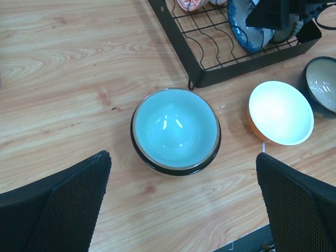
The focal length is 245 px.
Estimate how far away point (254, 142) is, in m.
0.436
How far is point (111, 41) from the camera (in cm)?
45.8
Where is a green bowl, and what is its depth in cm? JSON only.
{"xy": [176, 128], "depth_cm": 37.5}
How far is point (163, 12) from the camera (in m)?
0.436
